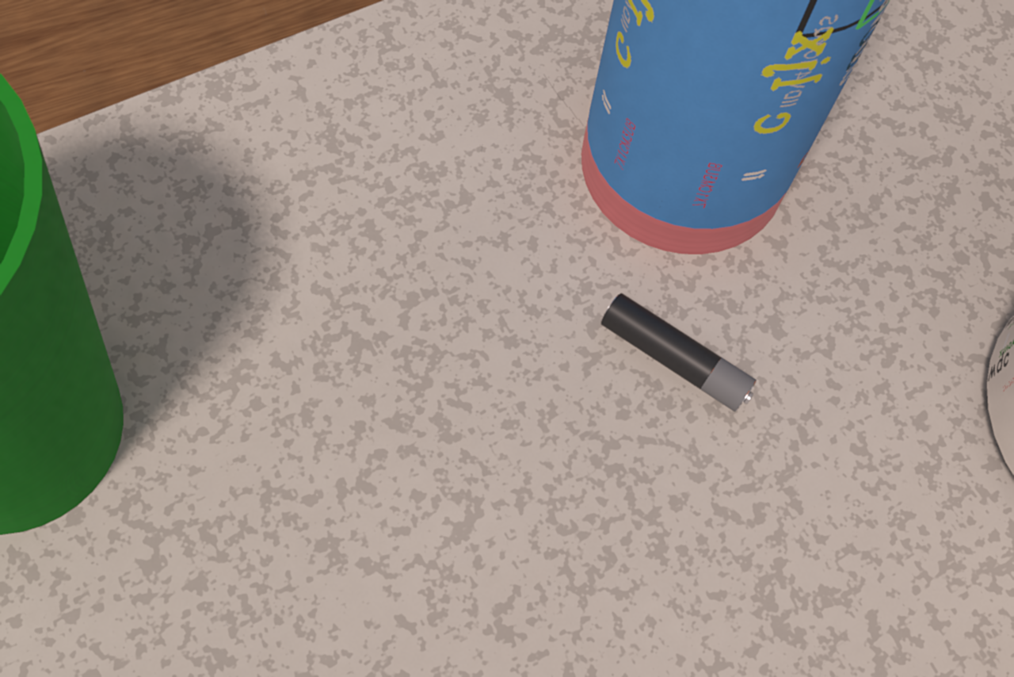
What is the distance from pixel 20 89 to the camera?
1.255 meters

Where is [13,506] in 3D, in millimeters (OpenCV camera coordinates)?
(-114, 39, 268)

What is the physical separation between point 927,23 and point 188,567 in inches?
11.09

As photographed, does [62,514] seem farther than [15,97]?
Yes

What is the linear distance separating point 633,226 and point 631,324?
33 mm

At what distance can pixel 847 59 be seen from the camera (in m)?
0.266

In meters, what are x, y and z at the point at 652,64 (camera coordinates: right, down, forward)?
(0.034, -0.064, 0.274)

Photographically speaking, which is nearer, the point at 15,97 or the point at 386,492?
the point at 15,97

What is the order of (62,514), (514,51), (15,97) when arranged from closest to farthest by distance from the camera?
(15,97), (62,514), (514,51)

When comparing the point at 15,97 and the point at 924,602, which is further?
the point at 924,602

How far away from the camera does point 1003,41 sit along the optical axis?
37.7 cm

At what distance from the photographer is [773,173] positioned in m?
0.303

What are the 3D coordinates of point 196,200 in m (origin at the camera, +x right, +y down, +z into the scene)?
(-0.089, -0.039, 0.333)

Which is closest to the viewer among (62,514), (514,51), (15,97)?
(15,97)

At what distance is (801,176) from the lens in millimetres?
350

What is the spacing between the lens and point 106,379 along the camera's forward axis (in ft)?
0.904

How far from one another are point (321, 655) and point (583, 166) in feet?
0.513

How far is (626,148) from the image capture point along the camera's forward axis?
307 millimetres

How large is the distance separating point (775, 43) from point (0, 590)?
0.223 meters

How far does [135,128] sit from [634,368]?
161mm

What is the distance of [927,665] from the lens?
292 millimetres

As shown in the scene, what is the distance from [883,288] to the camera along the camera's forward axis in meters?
0.336

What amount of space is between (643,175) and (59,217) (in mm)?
152
